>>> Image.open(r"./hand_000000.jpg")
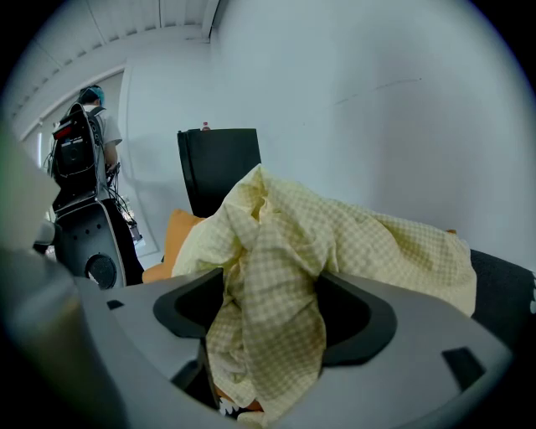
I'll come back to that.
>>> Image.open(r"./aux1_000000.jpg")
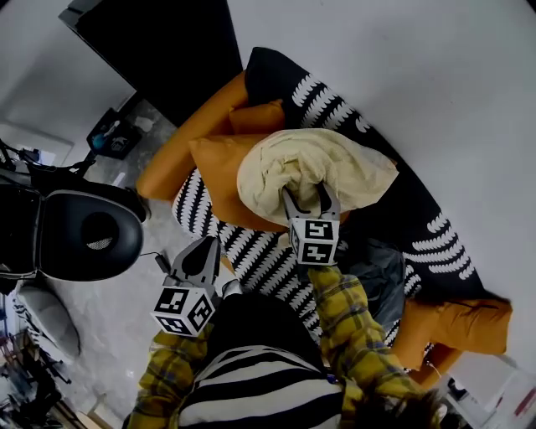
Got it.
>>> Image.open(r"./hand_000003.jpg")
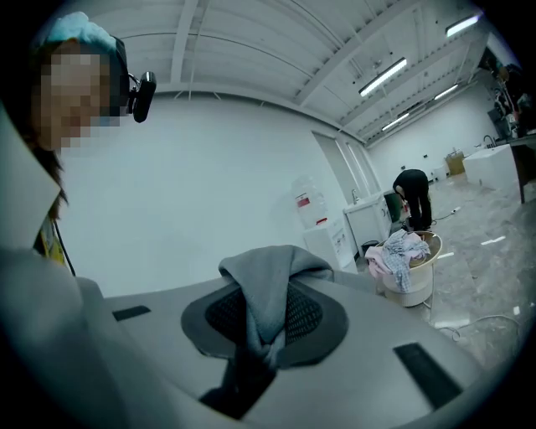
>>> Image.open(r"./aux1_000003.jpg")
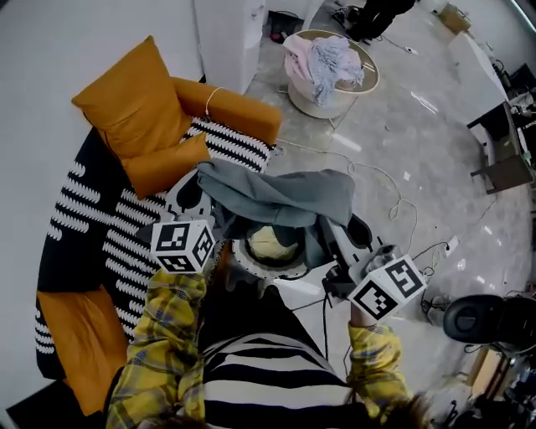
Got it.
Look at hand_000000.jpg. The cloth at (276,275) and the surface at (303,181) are 15.3 in apart.
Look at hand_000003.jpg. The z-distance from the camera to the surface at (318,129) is 91.4 in.
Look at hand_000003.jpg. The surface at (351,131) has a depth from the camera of 129.4 in.
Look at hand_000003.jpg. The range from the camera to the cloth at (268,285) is 3.3 in.
